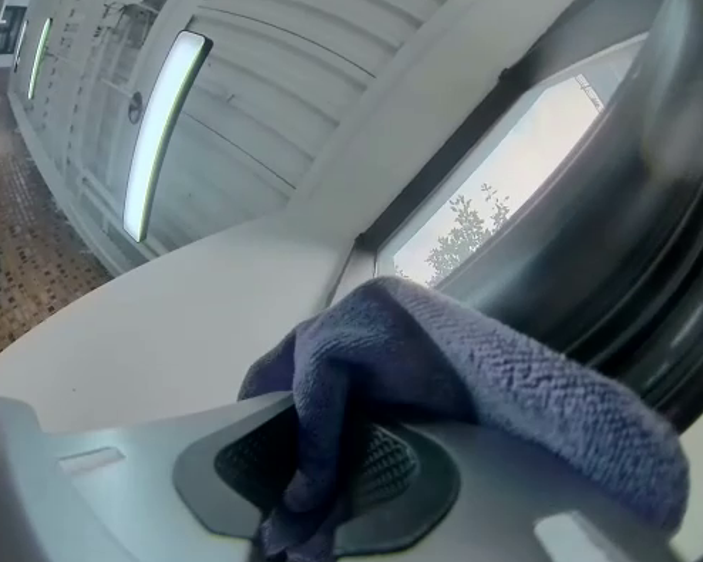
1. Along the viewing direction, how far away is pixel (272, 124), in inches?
39.5 in, roughly.
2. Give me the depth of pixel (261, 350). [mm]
Roughly 287 mm from the viewpoint.
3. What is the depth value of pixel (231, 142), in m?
I'd estimate 1.061 m.
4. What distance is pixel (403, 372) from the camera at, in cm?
Roughly 7.6 cm.
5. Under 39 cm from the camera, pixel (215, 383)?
Yes.
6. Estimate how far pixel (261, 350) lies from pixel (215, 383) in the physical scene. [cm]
8.5 cm
